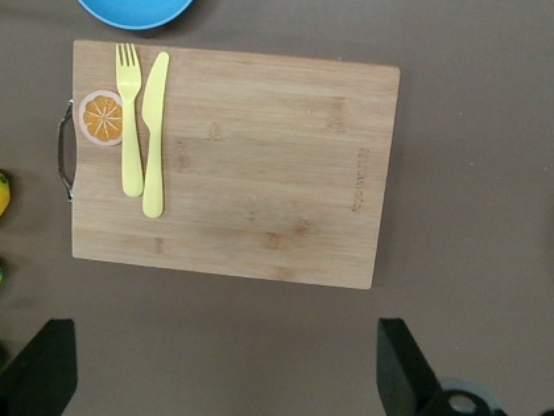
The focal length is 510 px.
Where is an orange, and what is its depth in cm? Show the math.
Location: (102, 120)
Edges: (100, 90), (100, 144)
Size in the image = 144 − 90 = 54 px
Real size ≈ 5.6 cm
Depth = focal length × real size / size in the image = 510 × 5.6 / 54 = 52.9 cm
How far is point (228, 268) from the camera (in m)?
0.549
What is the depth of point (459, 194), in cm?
53.3
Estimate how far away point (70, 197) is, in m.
0.556
